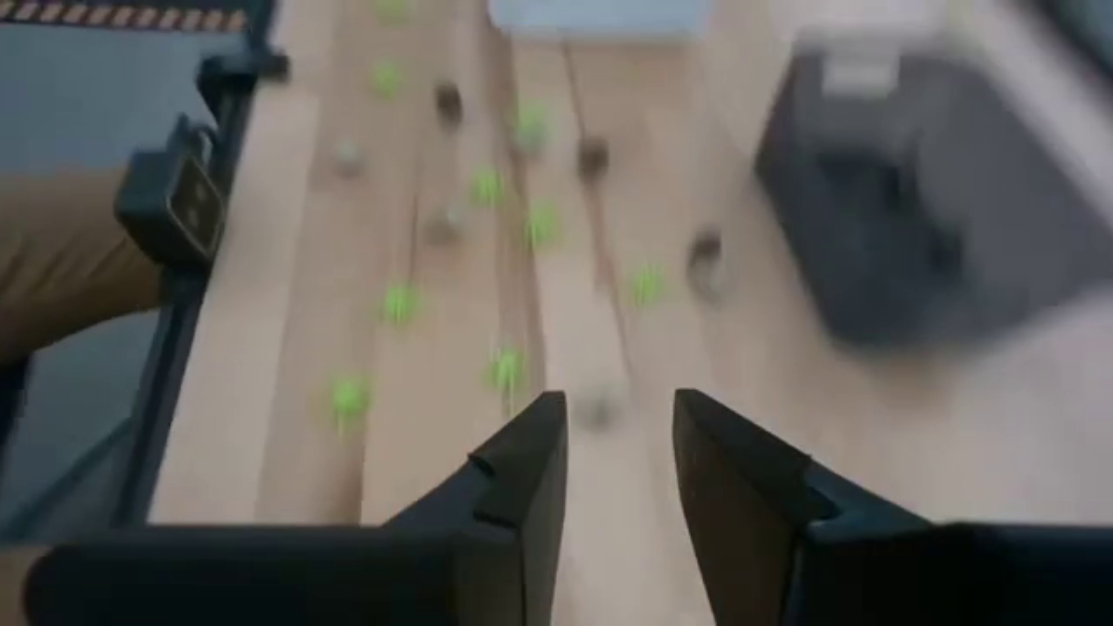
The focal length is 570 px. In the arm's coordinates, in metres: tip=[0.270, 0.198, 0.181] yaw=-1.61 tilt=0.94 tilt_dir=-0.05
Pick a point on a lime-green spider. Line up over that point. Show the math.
Lime-green spider: pixel (400, 303)
Going straight down, the gripper lands at: (576, 567)
Error right in the picture ≈ -0.098 m
Error up in the picture ≈ 0.136 m
Picture right, in the arm's axes = (cos(yaw), sin(yaw)) = (cos(-1.61), sin(-1.61)) = (-0.039, -0.999)
Picture up, in the arm's axes = (-sin(yaw), cos(yaw)) = (0.999, -0.039)
Move = error right × picture right + error up × picture up = -0.098 × (-0.039, -0.999) + 0.136 × (0.999, -0.039) = (0.140, 0.093) m
New position = tip + move = (0.270, 0.198) + (0.140, 0.093) = (0.410, 0.291) m
Length of the move = √(0.140² + 0.093²) = 0.168 m
Already lined up (within 0.02 m)? 0.168 ≥ 0.02, so no
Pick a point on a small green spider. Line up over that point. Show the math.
Small green spider: pixel (385, 75)
Going straight down, the gripper lands at: (576, 567)
Error right in the picture ≈ -0.139 m
Error up in the picture ≈ 0.335 m
Picture right, in the arm's axes = (cos(yaw), sin(yaw)) = (cos(-1.61), sin(-1.61)) = (-0.039, -0.999)
Picture up, in the arm's axes = (-sin(yaw), cos(yaw)) = (0.999, -0.039)
Move = error right × picture right + error up × picture up = -0.139 × (-0.039, -0.999) + 0.335 × (0.999, -0.039) = (0.340, 0.126) m
New position = tip + move = (0.270, 0.198) + (0.340, 0.126) = (0.610, 0.324) m
Length of the move = √(0.340² + 0.126²) = 0.363 m
Already lined up (within 0.02 m)? 0.363 ≥ 0.02, so no
